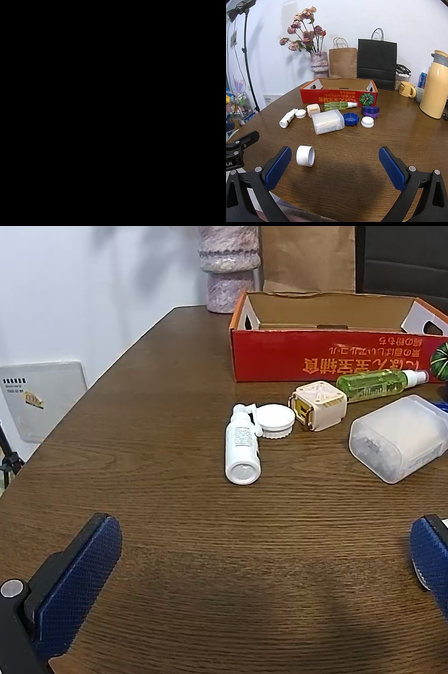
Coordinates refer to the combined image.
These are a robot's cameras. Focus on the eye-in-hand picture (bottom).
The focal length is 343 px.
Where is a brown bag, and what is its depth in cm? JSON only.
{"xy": [307, 241], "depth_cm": 65.5}
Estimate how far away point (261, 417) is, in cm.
33.3
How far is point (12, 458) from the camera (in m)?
0.696
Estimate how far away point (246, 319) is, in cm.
50.9
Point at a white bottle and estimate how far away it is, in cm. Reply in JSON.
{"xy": [242, 442], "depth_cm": 28.2}
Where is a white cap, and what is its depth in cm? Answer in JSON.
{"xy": [277, 422], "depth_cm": 32.7}
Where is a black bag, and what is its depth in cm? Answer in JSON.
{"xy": [416, 236], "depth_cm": 58.3}
